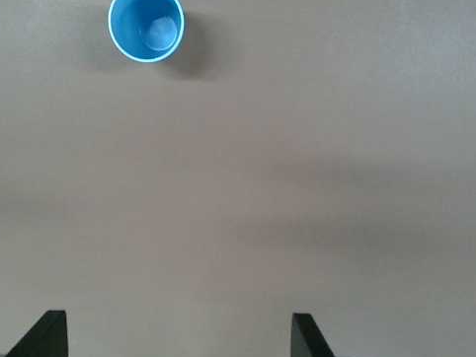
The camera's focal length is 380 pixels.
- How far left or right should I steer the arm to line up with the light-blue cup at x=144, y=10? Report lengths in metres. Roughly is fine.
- left by 0.06 metres
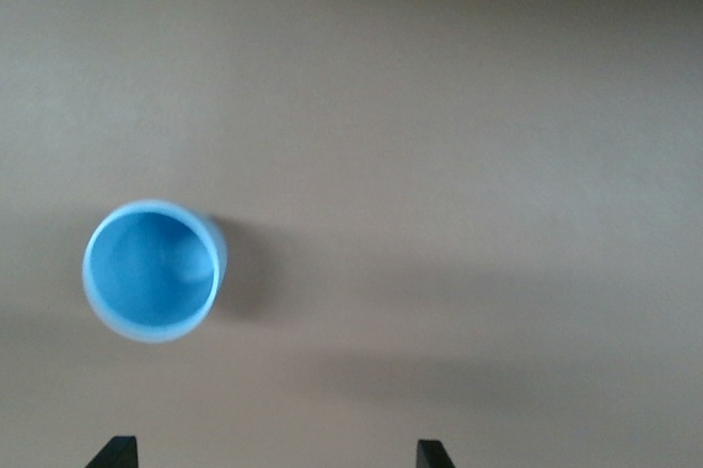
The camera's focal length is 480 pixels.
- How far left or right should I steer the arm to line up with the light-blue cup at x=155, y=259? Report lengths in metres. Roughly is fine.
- left by 0.11 metres
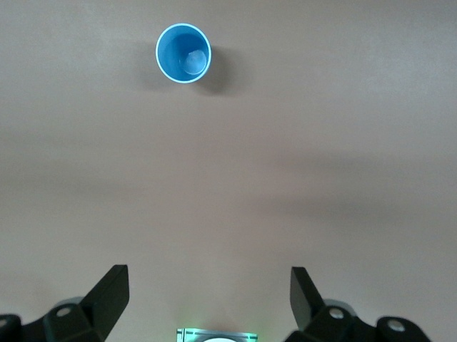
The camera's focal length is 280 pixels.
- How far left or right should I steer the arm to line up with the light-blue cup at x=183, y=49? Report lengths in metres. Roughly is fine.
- left by 0.07 metres
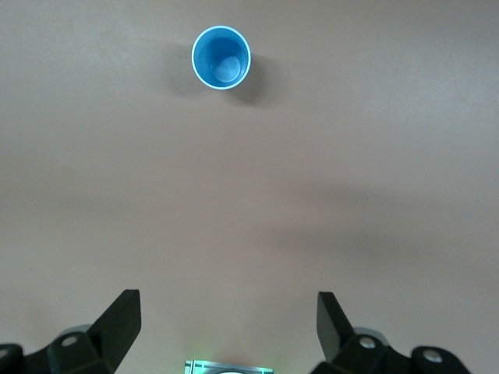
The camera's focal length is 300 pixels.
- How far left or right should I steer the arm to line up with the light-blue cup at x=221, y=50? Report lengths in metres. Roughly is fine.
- left by 0.03 metres
